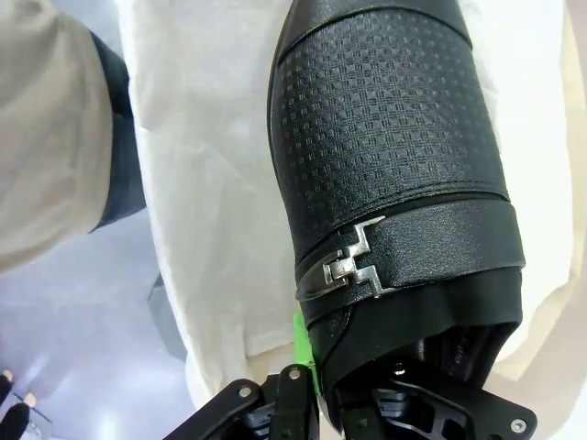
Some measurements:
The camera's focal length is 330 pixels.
The actual distance between the point at (64, 339) and the white tissue paper @ (212, 183) is close to 1669 mm.
Seen from the camera, the point at (80, 57) lies at a depth of 290 mm.
The distance from the camera to the point at (348, 106) is 103 mm.
The distance between the lens and the white tissue paper @ (212, 183) is 234 mm.
The nearer to the camera, of the point at (64, 339) and the point at (225, 251), is the point at (225, 251).
Ranking the point at (12, 166) and the point at (480, 123) by depth, the farther comes out as the point at (12, 166).
